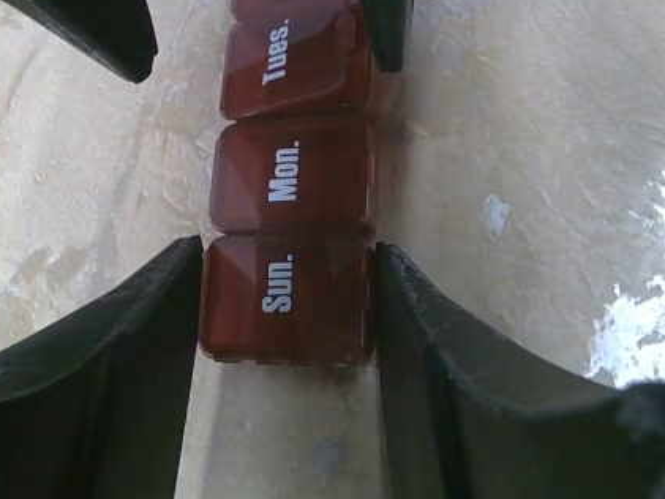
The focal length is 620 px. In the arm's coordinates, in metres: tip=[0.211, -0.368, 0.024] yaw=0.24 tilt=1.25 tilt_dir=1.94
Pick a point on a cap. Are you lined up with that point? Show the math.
Cap: pixel (286, 299)
Spot straight below the gripper: (288, 264)
Gap right in the picture ~ 0.005 m
Gap up in the picture ~ -0.010 m
Picture right, in the arm's axes = (cos(yaw), sin(yaw)) = (cos(0.24), sin(0.24)) = (0.971, 0.238)
Picture up, in the arm's axes = (-sin(yaw), cos(yaw)) = (-0.238, 0.971)
Move = gap right * picture right + gap up * picture up = 0.005 * (0.971, 0.238) + (-0.010) * (-0.238, 0.971) = (0.007, -0.009) m
Goal = tip + move = (0.211, -0.368) + (0.007, -0.009) = (0.218, -0.377) m
Distance to move = sqrt(0.007**2 + (-0.009)**2) = 0.011 m
Lined up (within 0.02 m)? 0.011 < 0.02, so yes
